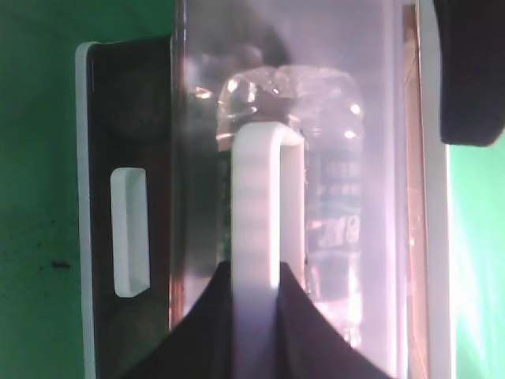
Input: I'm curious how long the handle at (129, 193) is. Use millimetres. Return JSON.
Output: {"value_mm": 96}
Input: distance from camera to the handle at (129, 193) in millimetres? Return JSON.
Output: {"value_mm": 293}
